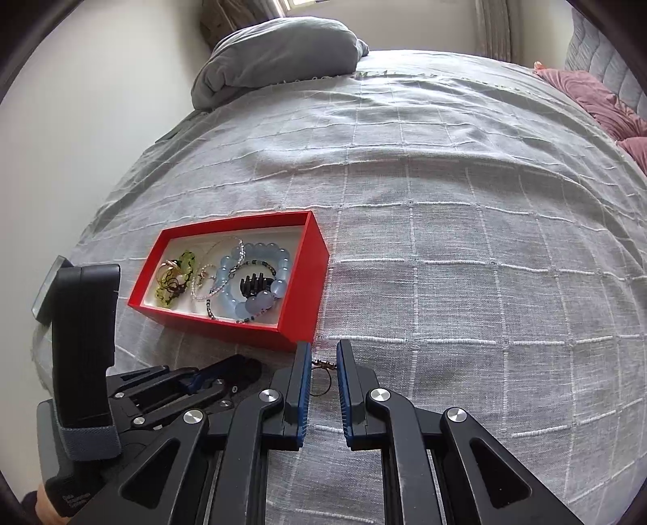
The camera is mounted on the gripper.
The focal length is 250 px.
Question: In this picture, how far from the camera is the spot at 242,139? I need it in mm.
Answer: 418 millimetres

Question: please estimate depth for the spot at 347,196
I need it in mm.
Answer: 261 millimetres

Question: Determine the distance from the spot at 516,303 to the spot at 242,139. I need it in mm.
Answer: 511 millimetres

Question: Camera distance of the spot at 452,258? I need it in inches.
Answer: 7.7 inches

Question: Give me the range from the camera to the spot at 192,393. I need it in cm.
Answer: 14.0 centimetres

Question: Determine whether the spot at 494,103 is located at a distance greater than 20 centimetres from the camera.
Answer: yes

